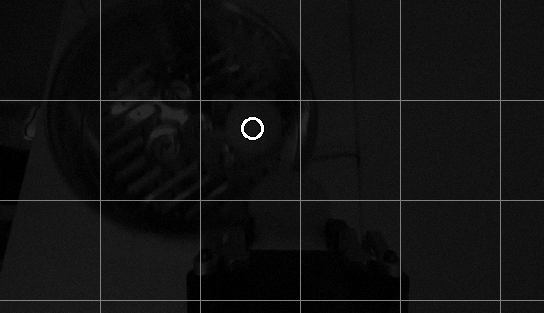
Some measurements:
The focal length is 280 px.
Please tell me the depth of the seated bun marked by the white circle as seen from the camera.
35.8 centimeters.

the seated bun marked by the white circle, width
7.5 centimeters.

